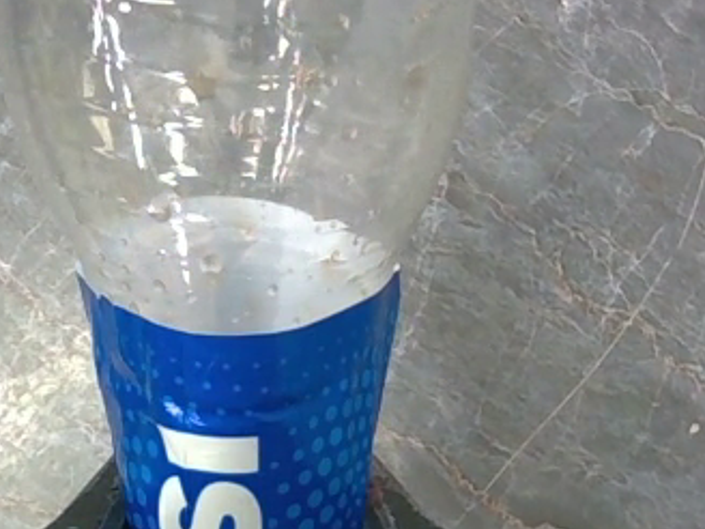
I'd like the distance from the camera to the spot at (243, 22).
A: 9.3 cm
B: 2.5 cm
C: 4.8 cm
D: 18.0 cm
A
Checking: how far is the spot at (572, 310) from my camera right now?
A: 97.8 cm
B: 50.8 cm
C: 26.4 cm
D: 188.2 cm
C
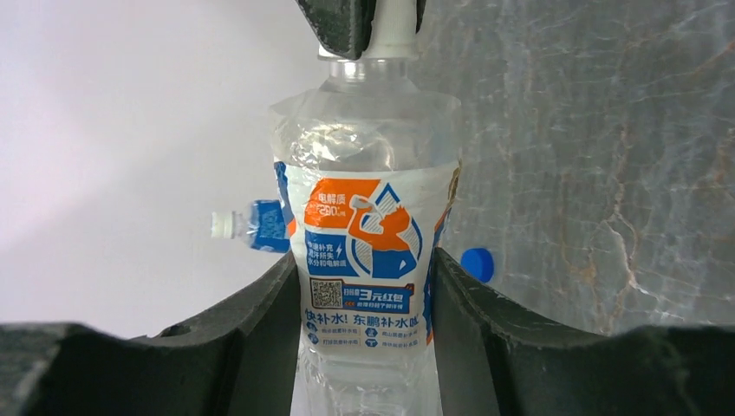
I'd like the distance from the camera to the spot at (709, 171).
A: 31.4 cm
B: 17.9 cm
B
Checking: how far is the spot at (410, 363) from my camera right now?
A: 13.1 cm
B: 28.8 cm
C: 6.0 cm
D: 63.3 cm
A
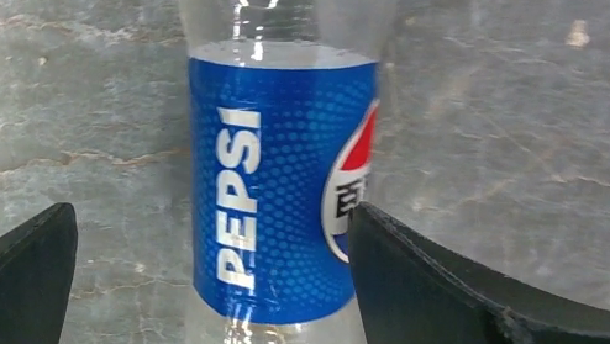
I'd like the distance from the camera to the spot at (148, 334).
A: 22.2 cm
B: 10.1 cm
A
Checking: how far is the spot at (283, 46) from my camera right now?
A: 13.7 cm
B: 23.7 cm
A
